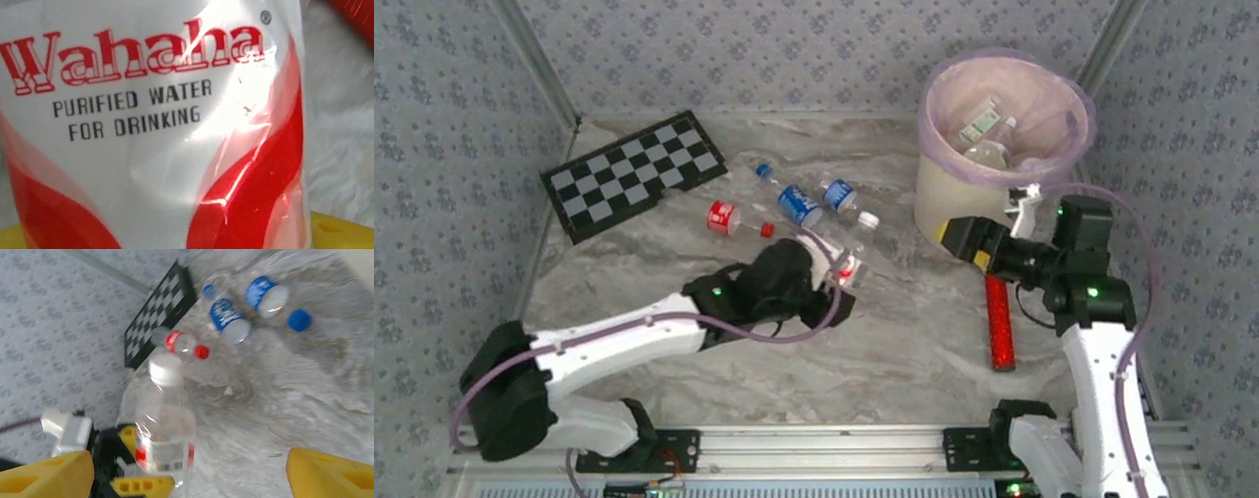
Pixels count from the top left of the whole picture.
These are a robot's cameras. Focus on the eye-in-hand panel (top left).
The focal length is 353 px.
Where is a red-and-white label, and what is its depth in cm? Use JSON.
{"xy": [150, 150], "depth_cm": 4.9}
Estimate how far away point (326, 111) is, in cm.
30.9
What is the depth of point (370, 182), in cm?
29.0
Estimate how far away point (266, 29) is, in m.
0.054
